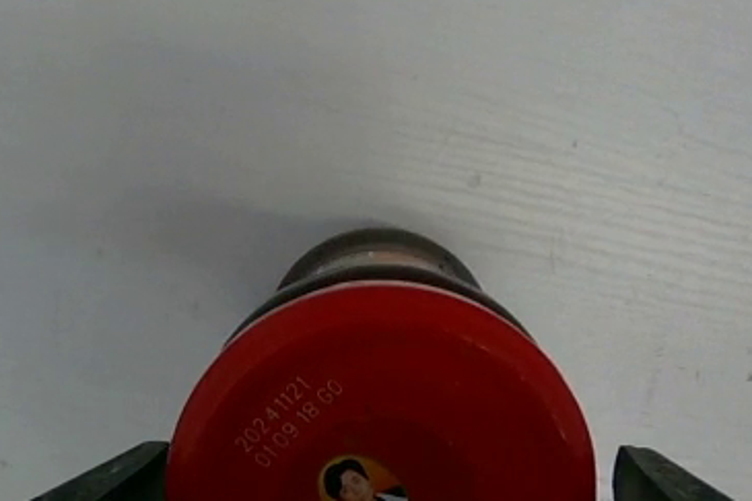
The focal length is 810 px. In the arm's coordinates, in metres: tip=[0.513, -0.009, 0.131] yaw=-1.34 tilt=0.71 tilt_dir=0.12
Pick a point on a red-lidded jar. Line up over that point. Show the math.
Red-lidded jar: pixel (382, 458)
Spot straight below the gripper: (394, 463)
Gap right in the image ≈ -0.003 m
Gap up in the image ≈ 0.007 m
Image right, in the arm's axes = (cos(yaw), sin(yaw)) = (cos(-1.34), sin(-1.34)) = (0.229, -0.973)
Image up, in the arm's axes = (-sin(yaw), cos(yaw)) = (0.973, 0.229)
Move = gap right × image right + gap up × image up = -0.003 × (0.229, -0.973) + 0.007 × (0.973, 0.229) = (0.006, 0.005) m
Goal = tip + move = (0.513, -0.009) + (0.006, 0.005) = (0.519, -0.004) m
Length of the move = √(0.006² + 0.005²) = 0.008 m
Lined up already (within 0.02 m)? 0.008 < 0.02, so yes
